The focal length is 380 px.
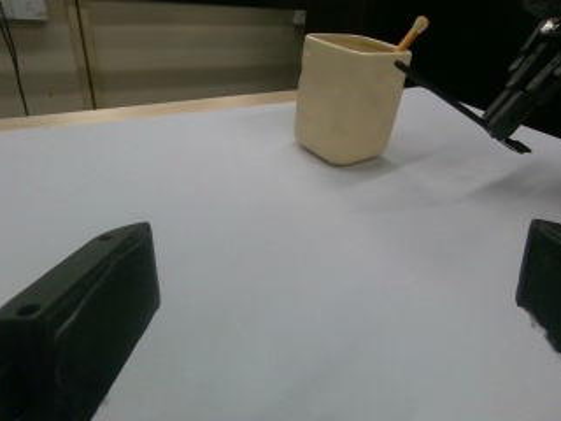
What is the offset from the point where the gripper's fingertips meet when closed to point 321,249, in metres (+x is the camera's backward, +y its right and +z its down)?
(-0.155, 0.014, 0.020)

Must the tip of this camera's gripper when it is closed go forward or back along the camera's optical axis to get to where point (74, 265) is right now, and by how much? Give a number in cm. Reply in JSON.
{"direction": "back", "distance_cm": 4.3}

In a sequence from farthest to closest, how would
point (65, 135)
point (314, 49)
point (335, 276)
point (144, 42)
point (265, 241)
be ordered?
point (144, 42)
point (65, 135)
point (314, 49)
point (265, 241)
point (335, 276)

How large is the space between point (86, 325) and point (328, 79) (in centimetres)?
31.8

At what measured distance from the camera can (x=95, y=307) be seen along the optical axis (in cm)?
6.6

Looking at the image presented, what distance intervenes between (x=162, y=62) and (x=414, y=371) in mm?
1536

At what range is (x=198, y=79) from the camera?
160.0 centimetres

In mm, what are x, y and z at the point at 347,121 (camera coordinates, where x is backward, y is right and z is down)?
(-348, 63, -82)

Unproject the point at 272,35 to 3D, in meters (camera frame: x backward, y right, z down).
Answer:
(-1.691, -0.034, -0.776)

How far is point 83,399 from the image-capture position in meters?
0.06

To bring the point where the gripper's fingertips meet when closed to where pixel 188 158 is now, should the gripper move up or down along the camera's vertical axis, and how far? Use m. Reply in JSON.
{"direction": "up", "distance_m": 0.056}

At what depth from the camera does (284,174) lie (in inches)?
14.05

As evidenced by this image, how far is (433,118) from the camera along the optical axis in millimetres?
547

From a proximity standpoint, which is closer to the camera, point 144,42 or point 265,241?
point 265,241

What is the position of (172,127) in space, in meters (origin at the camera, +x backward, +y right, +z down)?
(-0.419, -0.117, -0.091)

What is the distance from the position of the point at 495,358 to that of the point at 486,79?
981 millimetres

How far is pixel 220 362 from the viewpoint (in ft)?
0.61

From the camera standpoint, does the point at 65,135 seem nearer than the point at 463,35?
Yes

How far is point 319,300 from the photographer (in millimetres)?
227

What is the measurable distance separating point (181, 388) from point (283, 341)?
5.5cm

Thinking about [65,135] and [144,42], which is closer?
[65,135]

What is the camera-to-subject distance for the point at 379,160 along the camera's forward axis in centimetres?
40.4

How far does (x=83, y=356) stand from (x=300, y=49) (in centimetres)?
192.7

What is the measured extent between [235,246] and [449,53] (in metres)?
1.08

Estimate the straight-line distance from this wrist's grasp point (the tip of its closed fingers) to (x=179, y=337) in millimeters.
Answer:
122

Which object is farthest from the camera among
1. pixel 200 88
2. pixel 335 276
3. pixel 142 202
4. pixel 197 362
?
pixel 200 88

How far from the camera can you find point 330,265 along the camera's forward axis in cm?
25.4
